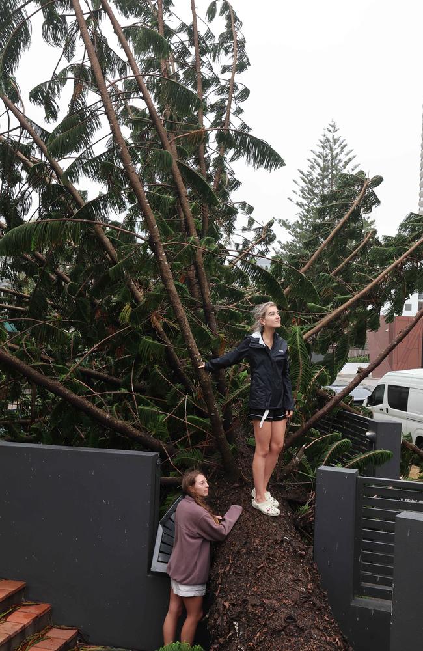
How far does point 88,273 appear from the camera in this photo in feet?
17.6

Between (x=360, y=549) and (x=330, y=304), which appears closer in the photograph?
(x=360, y=549)

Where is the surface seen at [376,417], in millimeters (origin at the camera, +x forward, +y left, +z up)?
(13711, -4172, -2329)

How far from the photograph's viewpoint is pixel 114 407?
522 centimetres

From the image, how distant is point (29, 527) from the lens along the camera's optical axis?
4.64 metres

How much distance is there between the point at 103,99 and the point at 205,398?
2436mm

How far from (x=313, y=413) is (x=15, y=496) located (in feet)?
12.1

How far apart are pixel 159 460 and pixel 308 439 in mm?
1957

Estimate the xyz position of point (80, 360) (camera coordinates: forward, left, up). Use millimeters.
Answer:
(4750, 1149, -311)

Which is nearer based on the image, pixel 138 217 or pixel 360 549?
pixel 360 549

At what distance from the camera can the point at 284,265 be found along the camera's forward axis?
517 centimetres

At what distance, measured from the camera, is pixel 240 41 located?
7.16 m

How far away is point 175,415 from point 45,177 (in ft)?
8.57

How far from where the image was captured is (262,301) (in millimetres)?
5980

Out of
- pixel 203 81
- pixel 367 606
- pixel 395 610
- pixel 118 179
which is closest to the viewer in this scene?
pixel 395 610

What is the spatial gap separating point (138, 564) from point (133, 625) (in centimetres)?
52

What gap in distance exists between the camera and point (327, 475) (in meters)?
4.04

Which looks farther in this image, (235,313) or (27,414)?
(27,414)

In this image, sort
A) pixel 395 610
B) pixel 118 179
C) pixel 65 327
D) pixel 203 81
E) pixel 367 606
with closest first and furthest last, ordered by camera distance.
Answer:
1. pixel 395 610
2. pixel 367 606
3. pixel 118 179
4. pixel 65 327
5. pixel 203 81

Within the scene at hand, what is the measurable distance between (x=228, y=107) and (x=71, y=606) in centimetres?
560

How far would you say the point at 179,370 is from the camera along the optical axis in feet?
16.4

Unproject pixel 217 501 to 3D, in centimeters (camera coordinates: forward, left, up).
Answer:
(441, -5, -143)

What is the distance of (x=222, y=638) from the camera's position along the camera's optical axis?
3303 millimetres
